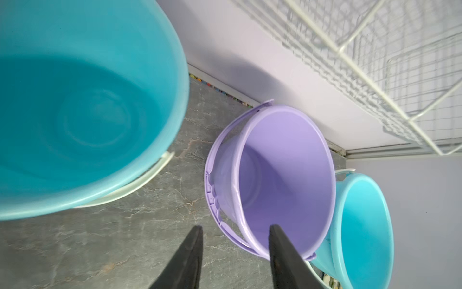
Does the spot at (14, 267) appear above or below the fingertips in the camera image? Below.
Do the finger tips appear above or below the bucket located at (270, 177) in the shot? Below.
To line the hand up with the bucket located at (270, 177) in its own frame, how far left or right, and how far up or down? Right by 0.084 meters / down by 0.139 meters.
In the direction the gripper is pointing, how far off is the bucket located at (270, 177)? 0.227 meters.
